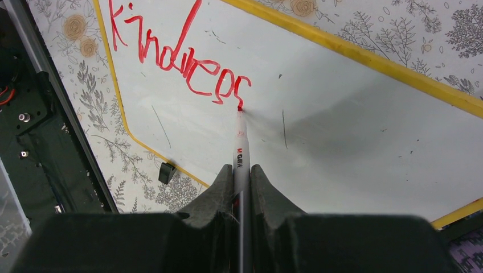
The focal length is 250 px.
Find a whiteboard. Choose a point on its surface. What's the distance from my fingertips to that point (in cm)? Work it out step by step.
Where the fingertips would meet: pixel (242, 169), depth ≈ 14.9 cm
Whiteboard: pixel (366, 148), depth ≈ 15.7 cm
Forward = object depth − fingertip depth = 15.7 − 14.9 = 0.8 cm
Right of the fingertips ≈ 7.9 cm
Down from the fingertips ≈ -1.3 cm
Distance = √(forward² + right² + down²) = √(0.8² + 7.9² + (-1.3)²) = 8.0 cm
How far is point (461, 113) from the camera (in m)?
0.12
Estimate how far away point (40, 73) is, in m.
0.37
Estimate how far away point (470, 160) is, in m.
0.13
